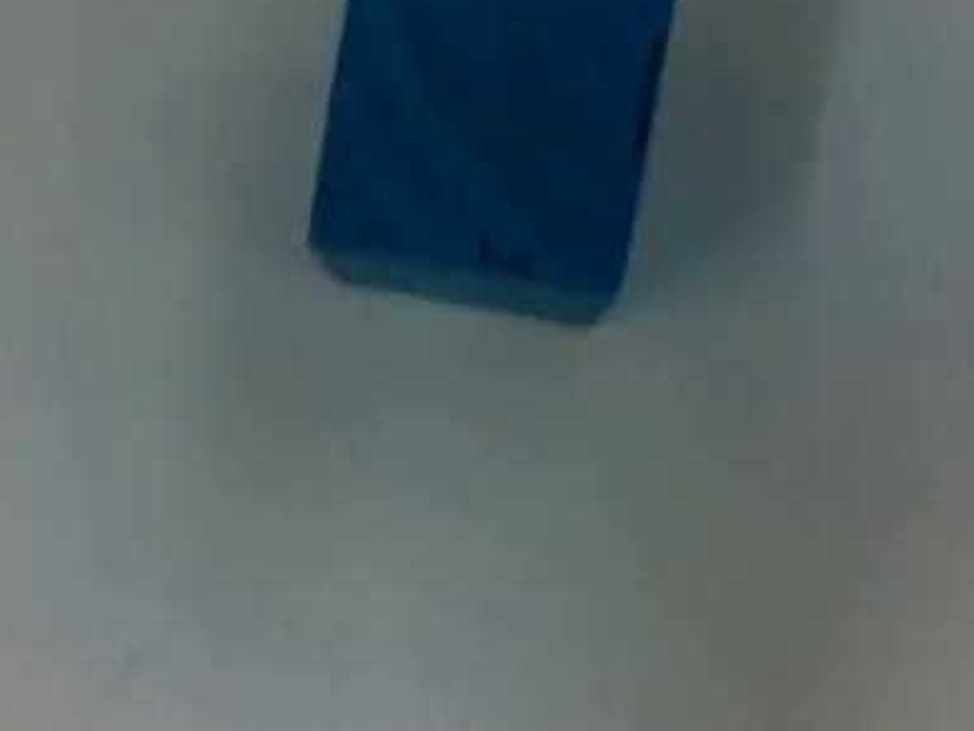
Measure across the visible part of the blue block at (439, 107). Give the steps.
Real span ~ 4.8 cm
Edges: (328, 88), (646, 145)
Span in the image = sqrt((646 - 328)**2 + (145 - 88)**2) = 323 px
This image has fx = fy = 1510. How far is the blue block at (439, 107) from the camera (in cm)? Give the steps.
Distance = focal length * real span / span in the image = 1510 * 4.8 / 323 = 22.4 cm
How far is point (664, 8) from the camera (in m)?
0.225
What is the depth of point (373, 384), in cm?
27.9
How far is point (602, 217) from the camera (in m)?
0.224
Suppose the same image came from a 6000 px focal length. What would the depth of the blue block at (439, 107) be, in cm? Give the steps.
Distance = focal length * real span / span in the image = 6000 * 4.8 / 323 = 89.2 cm
